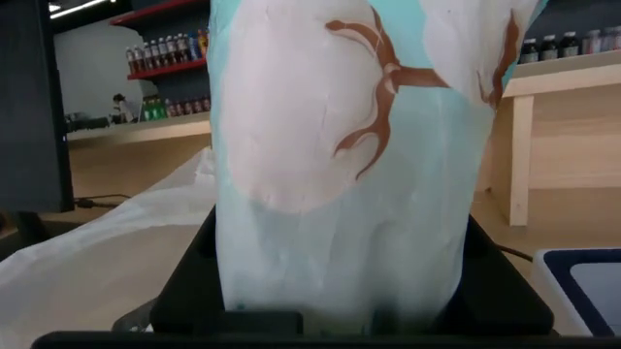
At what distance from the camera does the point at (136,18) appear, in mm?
1936mm, roughly.

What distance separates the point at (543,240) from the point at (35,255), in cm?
Close to 45.7cm.

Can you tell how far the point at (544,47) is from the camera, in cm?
Depth: 141.5cm.

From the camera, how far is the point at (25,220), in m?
The point at (25,220) sits about 0.531m away.

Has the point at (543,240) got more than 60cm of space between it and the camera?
No.

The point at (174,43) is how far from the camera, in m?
Maybe 1.886m.

